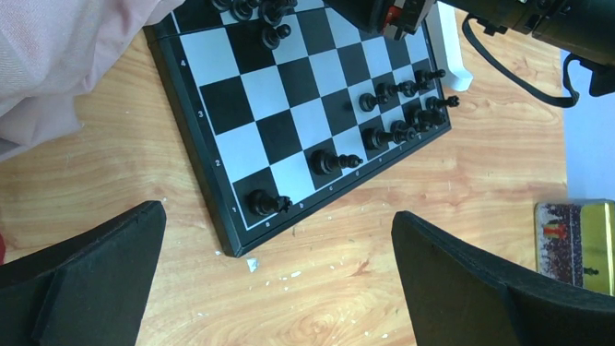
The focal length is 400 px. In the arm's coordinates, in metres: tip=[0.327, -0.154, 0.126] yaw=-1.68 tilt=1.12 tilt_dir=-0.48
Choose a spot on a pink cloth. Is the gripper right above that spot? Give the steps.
Pink cloth: pixel (5, 49)
Where the gripper would land: (163, 212)
Gap right in the picture ≈ -0.088 m
Gap up in the picture ≈ 0.036 m
Picture right, in the arm's axes = (cos(yaw), sin(yaw)) = (cos(-1.68), sin(-1.68)) = (-0.109, -0.994)
Picture up, in the arm's axes = (-sin(yaw), cos(yaw)) = (0.994, -0.109)
Move = gap right * picture right + gap up * picture up = -0.088 * (-0.109, -0.994) + 0.036 * (0.994, -0.109) = (0.045, 0.084) m
New position = tip + move = (0.327, -0.154) + (0.045, 0.084) = (0.372, -0.070) m
Length of the move = sqrt(0.045^2 + 0.084^2) = 0.095 m
Lined up (within 0.02 m)? 0.095 >= 0.02, so no
